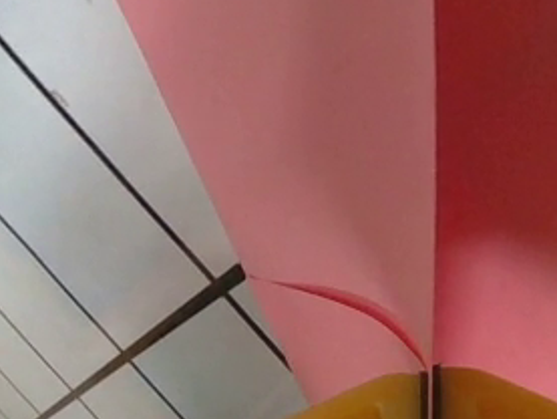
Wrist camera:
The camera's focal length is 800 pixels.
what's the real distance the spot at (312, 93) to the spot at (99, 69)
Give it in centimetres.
6.0

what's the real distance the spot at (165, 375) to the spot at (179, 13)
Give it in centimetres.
15.5

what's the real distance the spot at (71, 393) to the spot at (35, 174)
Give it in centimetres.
17.0

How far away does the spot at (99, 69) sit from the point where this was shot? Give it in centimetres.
16.5

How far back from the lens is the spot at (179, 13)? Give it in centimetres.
13.3

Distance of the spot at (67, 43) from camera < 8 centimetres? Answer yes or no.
no

